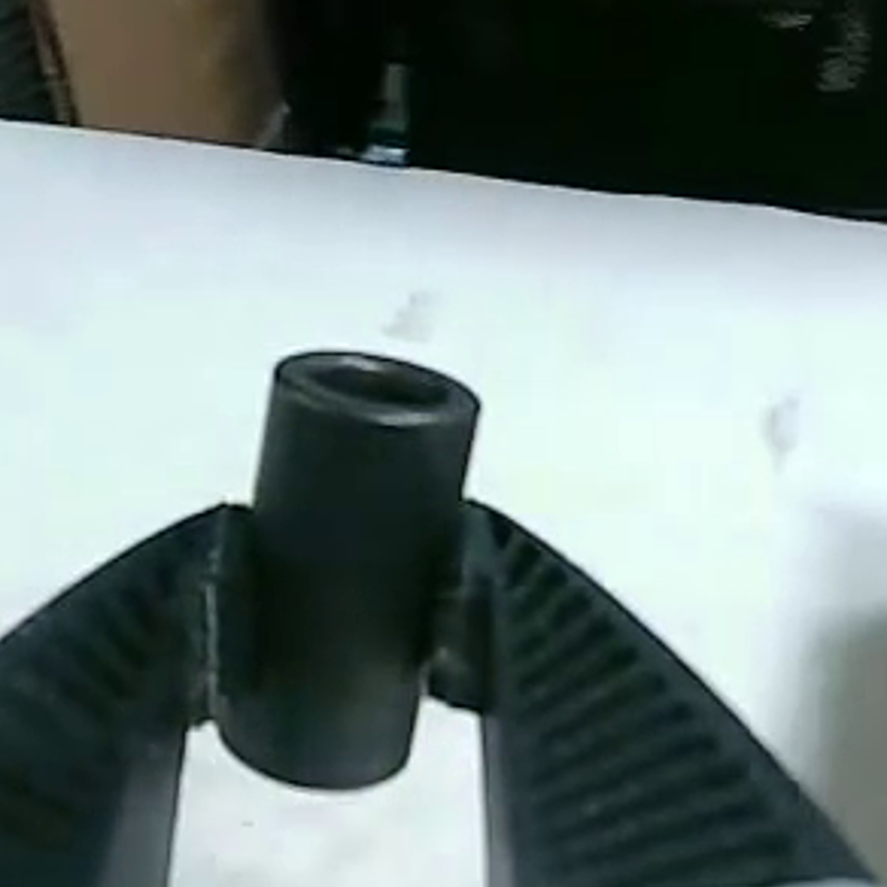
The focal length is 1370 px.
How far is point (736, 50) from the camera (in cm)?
57.8
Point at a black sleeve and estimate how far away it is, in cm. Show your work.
Pixel: (363, 445)
Opposite edges: (317, 787), (357, 355)
Apparent span = sqrt((357 - 317)^2 + (787 - 355)^2) = 434 px
Actual span ≈ 4.1 cm
Distance from the camera = focal length * actual span / apparent span = 1370 * 4.1 / 434 = 12.9 cm
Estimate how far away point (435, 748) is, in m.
0.272
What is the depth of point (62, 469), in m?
0.352
